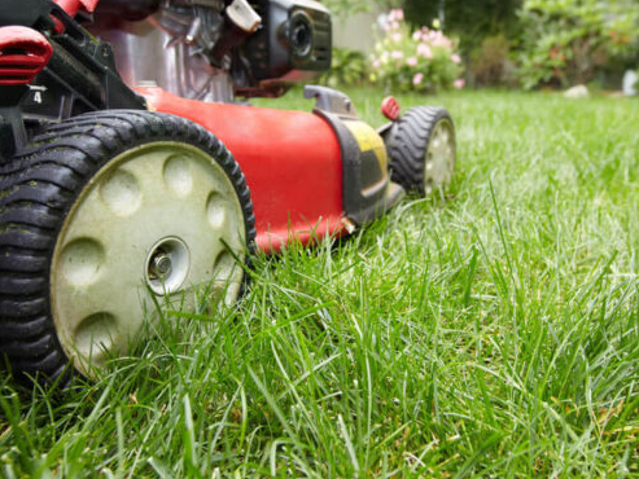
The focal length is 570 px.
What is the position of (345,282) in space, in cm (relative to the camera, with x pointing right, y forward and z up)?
(5, 106, -8)

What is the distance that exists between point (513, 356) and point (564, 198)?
97 cm

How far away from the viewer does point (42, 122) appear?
0.85 metres

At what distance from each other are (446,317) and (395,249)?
35cm

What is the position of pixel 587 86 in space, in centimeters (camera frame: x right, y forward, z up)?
(424, 863, 243)

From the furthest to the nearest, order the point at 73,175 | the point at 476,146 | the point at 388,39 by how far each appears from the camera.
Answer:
the point at 388,39 → the point at 476,146 → the point at 73,175

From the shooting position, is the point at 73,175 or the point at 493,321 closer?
the point at 73,175

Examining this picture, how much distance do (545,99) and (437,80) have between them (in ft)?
4.16

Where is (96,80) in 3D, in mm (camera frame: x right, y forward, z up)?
(-346, 919, 249)

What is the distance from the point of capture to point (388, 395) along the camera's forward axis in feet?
2.58

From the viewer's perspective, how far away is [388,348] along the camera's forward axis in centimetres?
86

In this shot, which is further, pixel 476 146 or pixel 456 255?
pixel 476 146

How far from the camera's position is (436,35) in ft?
19.5

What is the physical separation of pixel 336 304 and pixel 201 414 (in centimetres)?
30

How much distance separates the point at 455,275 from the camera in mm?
1132

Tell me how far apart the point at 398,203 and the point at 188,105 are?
73cm

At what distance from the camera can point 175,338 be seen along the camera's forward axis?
2.90ft

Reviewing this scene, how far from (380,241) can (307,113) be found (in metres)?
0.39

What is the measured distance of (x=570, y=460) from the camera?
2.20 ft

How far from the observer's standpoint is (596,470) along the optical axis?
68 cm

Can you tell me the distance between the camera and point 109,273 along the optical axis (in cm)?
80

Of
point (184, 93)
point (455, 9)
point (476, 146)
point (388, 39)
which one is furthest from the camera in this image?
point (455, 9)

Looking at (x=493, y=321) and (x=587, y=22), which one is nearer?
(x=493, y=321)
